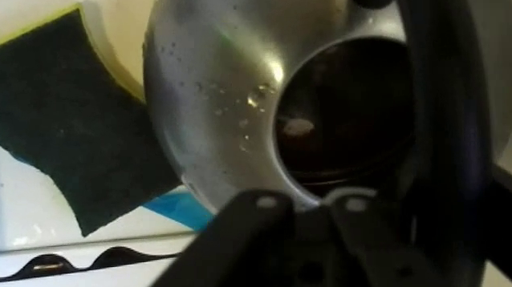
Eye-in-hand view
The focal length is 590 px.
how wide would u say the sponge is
66 millimeters
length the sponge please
113 millimeters
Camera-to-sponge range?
312 millimeters
